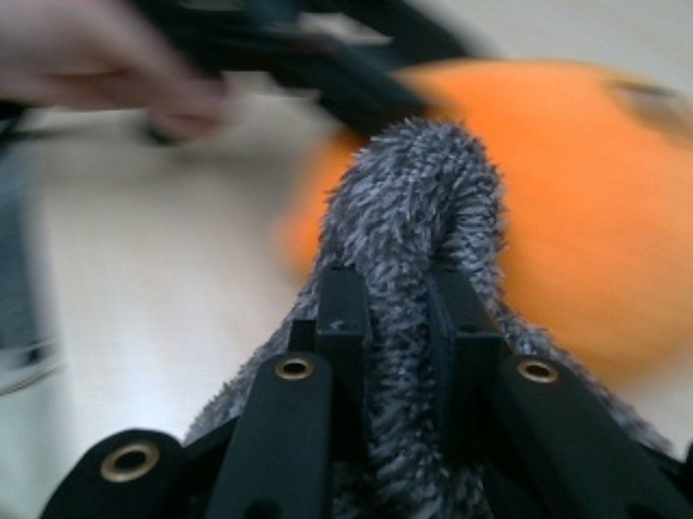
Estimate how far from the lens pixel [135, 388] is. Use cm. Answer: It's roughly 17.9cm from the lens.
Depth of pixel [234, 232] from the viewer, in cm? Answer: Around 22.7cm.
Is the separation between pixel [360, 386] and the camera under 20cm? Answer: yes
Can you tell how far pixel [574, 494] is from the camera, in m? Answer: 0.046m.
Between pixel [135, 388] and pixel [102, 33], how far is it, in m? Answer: That's roughly 0.129m.
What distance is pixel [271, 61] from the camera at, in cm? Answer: Around 13.4cm.
